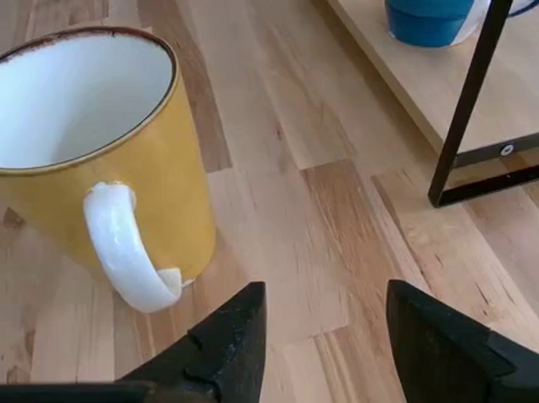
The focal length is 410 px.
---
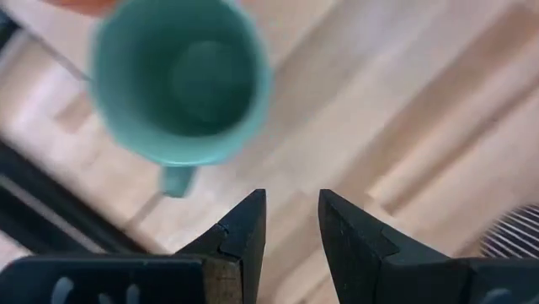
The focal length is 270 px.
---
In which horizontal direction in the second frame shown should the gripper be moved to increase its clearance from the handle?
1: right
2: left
1

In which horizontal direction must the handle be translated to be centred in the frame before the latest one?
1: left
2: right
2

